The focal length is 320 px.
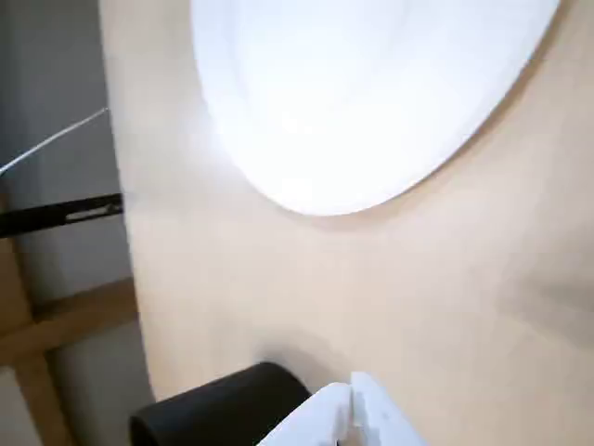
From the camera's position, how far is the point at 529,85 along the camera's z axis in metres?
0.105

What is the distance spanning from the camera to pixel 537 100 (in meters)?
0.105

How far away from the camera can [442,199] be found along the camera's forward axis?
13.3 cm

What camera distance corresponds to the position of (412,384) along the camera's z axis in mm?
166

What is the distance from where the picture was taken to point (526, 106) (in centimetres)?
10.7

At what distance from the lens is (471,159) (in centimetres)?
12.2

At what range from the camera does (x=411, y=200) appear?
5.54 inches

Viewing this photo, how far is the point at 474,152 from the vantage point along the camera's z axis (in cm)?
12.1

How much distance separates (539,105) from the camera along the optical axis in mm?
105
